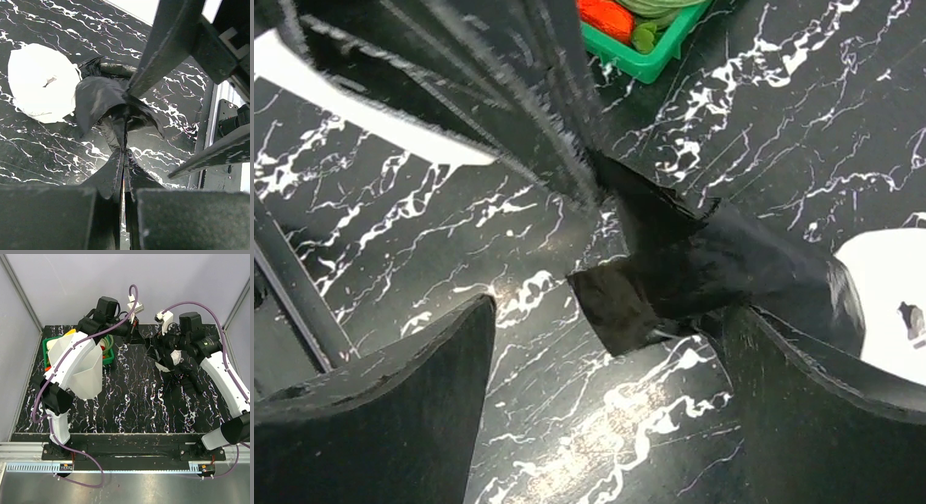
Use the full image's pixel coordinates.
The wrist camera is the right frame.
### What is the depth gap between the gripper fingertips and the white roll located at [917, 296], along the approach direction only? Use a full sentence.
Only counting the approach direction, the white roll located at [917, 296] is forward of the fingertip plane by 10.2 centimetres.

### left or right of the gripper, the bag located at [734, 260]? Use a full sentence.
To center on the bag located at [734, 260], the arm must translate right.

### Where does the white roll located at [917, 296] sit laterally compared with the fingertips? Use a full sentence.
With respect to the gripper tips, the lateral displacement of the white roll located at [917, 296] is 21.0 centimetres to the right.

